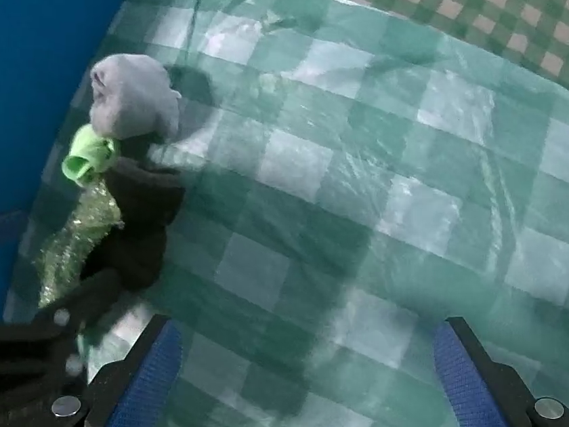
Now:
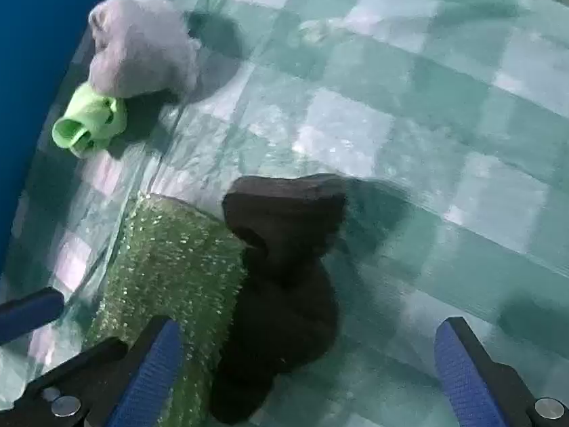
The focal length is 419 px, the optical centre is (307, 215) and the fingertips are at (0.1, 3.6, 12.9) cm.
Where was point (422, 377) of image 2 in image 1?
[367, 360]
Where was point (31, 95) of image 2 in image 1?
[36, 133]
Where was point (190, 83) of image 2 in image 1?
[172, 127]
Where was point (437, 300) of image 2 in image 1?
[372, 296]
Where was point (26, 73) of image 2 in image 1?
[32, 115]
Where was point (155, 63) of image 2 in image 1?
[145, 112]
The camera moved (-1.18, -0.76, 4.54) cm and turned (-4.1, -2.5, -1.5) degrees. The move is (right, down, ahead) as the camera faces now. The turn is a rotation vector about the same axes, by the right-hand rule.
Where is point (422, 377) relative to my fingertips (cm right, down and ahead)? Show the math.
Same point in image 1: (367, 360)
Lens distortion: too large to triangulate
Estimated depth ≈ 15.9 cm
Right of the camera ≈ 4.8 cm
Down from the camera ≈ 6.7 cm
From the fingertips = (right, down, depth) - fingertips = (4.8, 6.7, 15.9) - (0.1, 3.6, 12.9) = (4.7, 3.1, 3.0) cm
Between the fingers? no
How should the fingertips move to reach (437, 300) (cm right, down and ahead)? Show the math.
Same point in image 1: (372, 296)
Lens distortion: too large to triangulate
Estimated depth ≈ 16.0 cm
Right of the camera ≈ 5.2 cm
Down from the camera ≈ 3.4 cm
From the fingertips = (right, down, depth) - fingertips = (5.2, 3.4, 16.0) - (0.1, 3.6, 12.9) = (5.1, -0.2, 3.1) cm
Between the fingers? no
